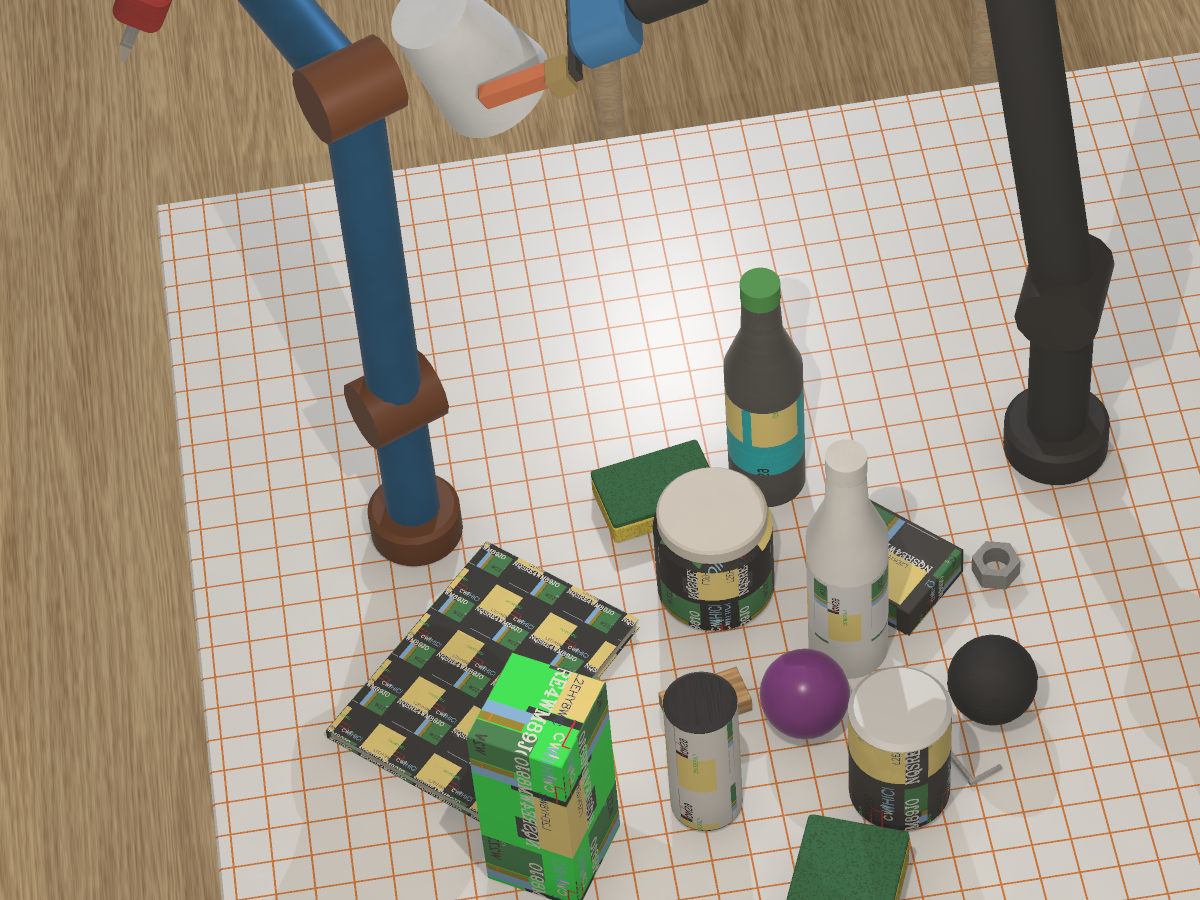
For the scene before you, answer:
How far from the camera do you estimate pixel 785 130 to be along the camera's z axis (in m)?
3.148

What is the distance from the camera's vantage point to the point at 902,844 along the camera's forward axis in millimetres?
2658

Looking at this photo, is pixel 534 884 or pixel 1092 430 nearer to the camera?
pixel 534 884

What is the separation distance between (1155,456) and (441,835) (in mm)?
642

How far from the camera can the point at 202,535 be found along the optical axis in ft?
9.559

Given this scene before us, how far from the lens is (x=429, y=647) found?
2819 millimetres

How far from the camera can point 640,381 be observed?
2985 mm

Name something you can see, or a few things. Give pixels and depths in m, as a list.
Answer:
- jar [713, 549]: 2.752 m
- box [544, 778]: 2.558 m

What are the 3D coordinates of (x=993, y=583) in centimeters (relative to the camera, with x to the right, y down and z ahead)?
(29.9, 10.2, 283.1)

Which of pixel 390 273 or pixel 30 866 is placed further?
pixel 30 866

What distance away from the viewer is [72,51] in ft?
13.779

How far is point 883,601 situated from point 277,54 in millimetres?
1644

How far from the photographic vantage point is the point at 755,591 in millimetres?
2801

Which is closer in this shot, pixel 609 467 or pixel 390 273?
pixel 390 273

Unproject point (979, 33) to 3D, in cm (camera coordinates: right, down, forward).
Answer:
(37.5, -41.2, 367.9)

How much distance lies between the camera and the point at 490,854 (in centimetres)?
267.2

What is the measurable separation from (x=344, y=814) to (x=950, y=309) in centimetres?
66.5

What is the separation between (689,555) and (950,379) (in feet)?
1.075
